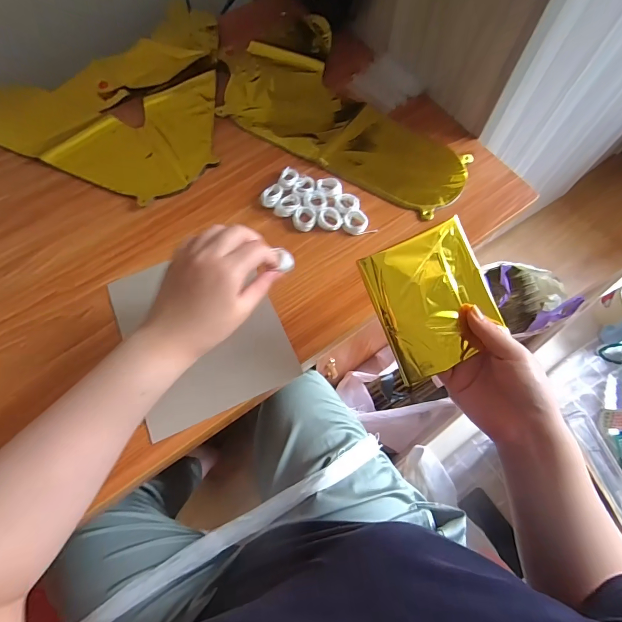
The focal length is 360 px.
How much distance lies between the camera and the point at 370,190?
18.30 inches

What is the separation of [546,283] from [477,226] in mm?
738

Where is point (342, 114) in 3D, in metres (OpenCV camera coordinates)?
(0.046, -0.282, 0.520)

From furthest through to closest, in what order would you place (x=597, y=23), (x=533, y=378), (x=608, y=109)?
1. (x=608, y=109)
2. (x=597, y=23)
3. (x=533, y=378)

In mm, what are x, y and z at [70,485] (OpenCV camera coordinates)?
(-181, 131, 272)

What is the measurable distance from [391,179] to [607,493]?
0.662 m

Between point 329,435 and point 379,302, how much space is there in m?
0.294

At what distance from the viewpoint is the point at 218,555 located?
1.671 ft

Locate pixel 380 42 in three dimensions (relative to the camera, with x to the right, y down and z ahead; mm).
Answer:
(101, -391, 526)

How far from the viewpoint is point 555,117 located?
627 millimetres

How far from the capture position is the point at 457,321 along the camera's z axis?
0.341 m

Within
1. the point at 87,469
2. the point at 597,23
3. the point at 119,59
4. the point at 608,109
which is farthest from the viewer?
the point at 608,109

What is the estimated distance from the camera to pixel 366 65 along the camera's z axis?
53.3 cm

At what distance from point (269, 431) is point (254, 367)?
23.2 centimetres

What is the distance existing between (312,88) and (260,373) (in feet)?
1.385

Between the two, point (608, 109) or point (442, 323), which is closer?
point (442, 323)

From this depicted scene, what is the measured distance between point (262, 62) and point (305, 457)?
590 mm

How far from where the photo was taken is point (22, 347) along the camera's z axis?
0.392 meters

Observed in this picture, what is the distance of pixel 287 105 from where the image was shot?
0.524 m

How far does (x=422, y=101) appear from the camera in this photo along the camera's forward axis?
511 mm

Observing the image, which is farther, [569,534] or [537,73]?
[537,73]

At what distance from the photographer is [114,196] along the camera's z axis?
0.461m
